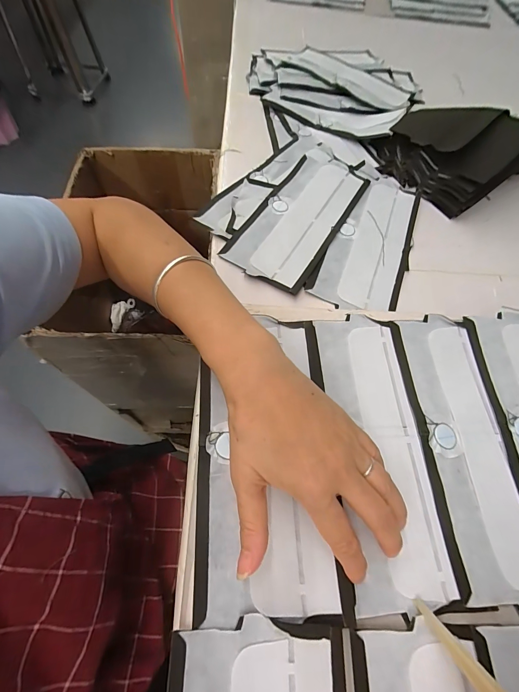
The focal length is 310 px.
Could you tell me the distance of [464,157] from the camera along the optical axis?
1.353 ft

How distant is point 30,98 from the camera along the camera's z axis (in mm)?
1595

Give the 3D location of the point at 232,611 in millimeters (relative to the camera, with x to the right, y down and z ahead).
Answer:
(-18, 179, 209)

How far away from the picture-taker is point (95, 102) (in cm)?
162.5

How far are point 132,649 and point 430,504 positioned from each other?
12.94 inches

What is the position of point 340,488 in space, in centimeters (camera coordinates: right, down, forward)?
(5.3, 9.3, 20.3)

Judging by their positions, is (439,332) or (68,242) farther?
(439,332)

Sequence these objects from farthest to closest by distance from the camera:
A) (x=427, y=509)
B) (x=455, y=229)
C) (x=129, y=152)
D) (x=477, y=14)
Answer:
(x=477, y=14)
(x=129, y=152)
(x=455, y=229)
(x=427, y=509)

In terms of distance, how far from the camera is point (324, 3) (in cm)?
72.0

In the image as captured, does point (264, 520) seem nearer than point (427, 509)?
Yes

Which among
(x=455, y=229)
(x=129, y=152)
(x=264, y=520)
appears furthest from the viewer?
(x=129, y=152)

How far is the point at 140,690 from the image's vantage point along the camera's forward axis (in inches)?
12.04

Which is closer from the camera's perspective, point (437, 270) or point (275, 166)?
point (437, 270)

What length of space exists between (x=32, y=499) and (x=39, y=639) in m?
0.09

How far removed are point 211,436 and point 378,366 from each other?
170 mm

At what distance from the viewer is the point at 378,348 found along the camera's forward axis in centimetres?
30.8

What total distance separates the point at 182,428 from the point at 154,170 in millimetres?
576

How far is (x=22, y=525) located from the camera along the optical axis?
0.20 metres

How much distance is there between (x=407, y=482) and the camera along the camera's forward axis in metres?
0.26

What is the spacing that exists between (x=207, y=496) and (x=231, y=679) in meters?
0.10

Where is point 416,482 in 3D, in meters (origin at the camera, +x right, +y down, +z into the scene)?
(0.130, 0.112, 0.256)

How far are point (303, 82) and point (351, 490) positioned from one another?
634 mm

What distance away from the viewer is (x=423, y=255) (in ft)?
1.32
